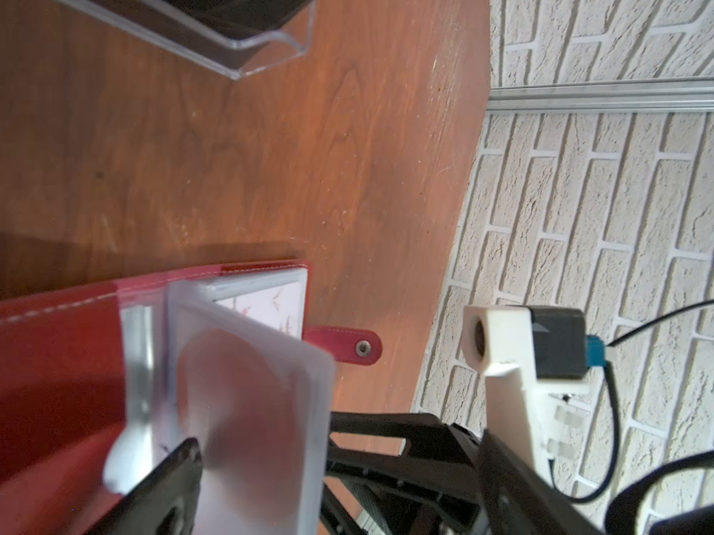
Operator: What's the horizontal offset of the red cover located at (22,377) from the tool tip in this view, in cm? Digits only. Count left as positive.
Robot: +7
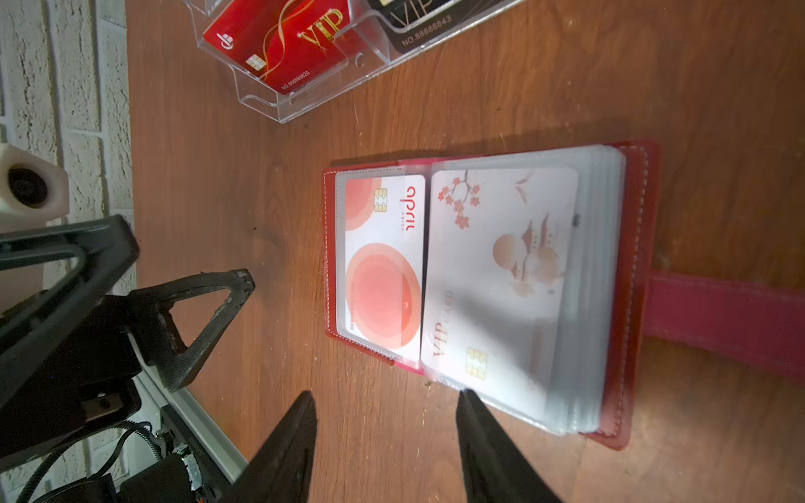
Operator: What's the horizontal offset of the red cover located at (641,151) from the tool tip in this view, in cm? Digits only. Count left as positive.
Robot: -9
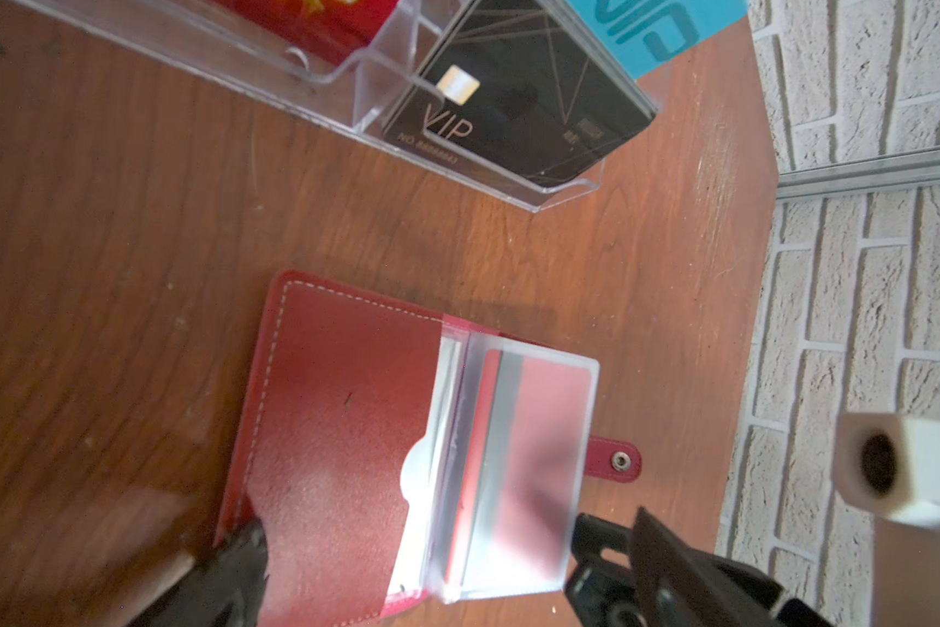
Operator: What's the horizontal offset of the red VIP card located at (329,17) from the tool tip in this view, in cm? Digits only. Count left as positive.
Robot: +3
